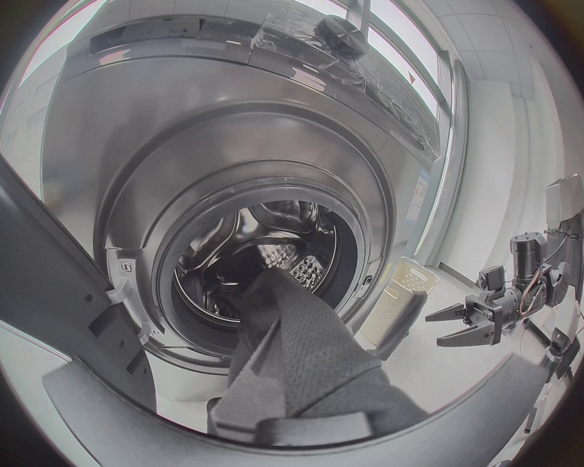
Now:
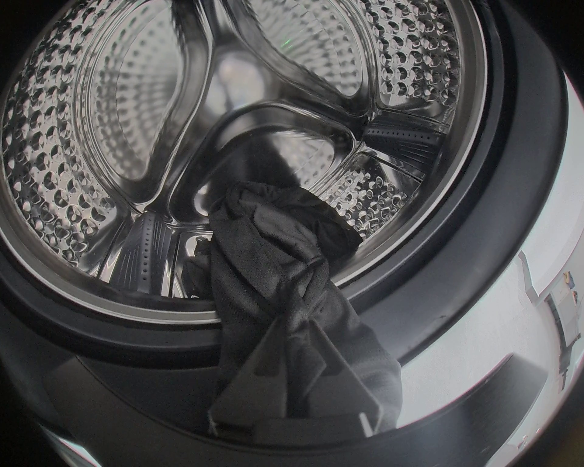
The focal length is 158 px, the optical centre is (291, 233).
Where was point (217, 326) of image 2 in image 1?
[238, 324]
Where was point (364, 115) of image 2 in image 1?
[312, 230]
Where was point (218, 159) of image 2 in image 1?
[234, 256]
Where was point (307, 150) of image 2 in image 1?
[279, 251]
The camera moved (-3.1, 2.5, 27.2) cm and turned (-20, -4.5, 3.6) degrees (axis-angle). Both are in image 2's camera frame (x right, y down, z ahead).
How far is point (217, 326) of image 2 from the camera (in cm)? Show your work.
Match in image 1: (238, 324)
Lens distortion: too large to triangulate
Estimated depth ≈ 8.7 cm
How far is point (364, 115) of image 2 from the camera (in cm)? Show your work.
Match in image 1: (312, 230)
Lens distortion: too large to triangulate
Estimated depth ≈ 24.9 cm
